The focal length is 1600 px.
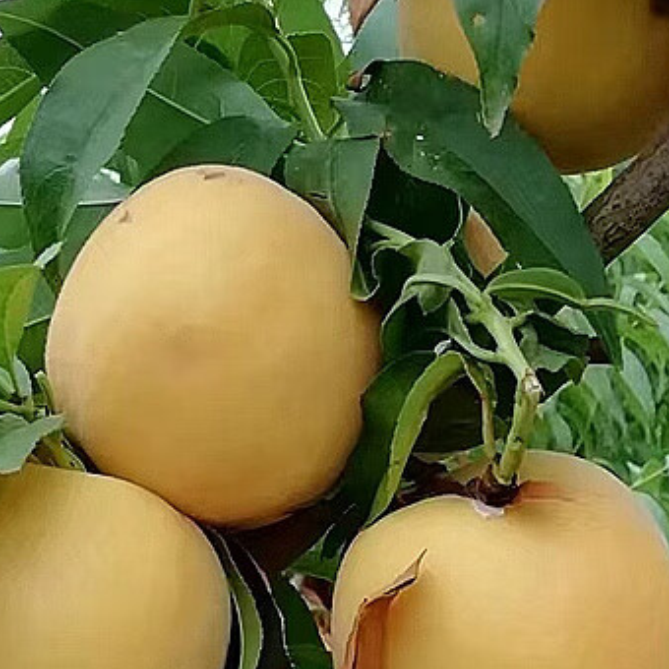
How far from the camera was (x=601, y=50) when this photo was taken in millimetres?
356

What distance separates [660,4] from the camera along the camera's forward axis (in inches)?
14.1

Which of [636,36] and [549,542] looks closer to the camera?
[549,542]

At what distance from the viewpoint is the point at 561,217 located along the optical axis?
1.08 feet

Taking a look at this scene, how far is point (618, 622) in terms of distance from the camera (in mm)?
294

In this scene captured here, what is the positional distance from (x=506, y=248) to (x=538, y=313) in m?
0.02

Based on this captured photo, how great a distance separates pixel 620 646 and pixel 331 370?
78 mm

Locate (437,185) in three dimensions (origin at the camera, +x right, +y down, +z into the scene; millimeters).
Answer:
(22, -32, 347)

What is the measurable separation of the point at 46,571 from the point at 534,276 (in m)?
0.11

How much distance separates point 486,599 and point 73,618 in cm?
8

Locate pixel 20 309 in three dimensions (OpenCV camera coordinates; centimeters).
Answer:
(-7, -1, 35)

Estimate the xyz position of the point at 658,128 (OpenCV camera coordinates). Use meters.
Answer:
(0.08, -0.05, 0.38)

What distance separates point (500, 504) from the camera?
308 millimetres

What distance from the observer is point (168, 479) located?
1.05ft

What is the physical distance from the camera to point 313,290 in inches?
12.6

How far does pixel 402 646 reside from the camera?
294mm

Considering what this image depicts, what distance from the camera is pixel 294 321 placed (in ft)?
1.03

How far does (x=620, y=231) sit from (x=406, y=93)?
56 millimetres

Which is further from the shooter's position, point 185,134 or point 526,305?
point 185,134
